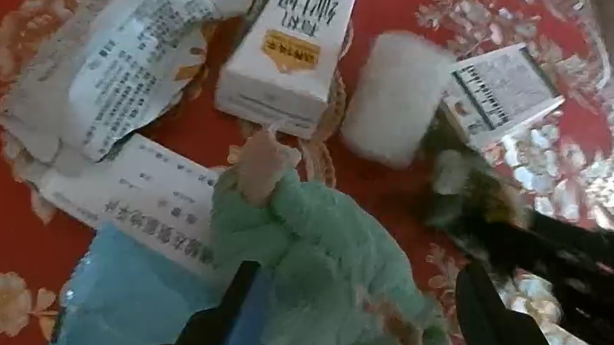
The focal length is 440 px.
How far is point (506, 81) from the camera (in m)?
0.254
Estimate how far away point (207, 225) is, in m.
0.163
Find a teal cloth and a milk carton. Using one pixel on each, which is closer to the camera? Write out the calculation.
Teal cloth: at (332, 261), depth ~ 13.0 cm
Milk carton: at (277, 76), depth ~ 18.1 cm
Compare the depths: 13.0 < 18.1
Closer: teal cloth
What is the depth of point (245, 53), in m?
0.179
